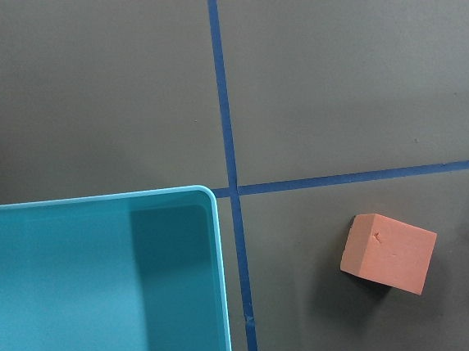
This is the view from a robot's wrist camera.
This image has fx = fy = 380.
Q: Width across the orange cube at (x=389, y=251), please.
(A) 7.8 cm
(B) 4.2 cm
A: (A) 7.8 cm
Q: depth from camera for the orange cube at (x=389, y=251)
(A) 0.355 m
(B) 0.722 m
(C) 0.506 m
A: (A) 0.355 m
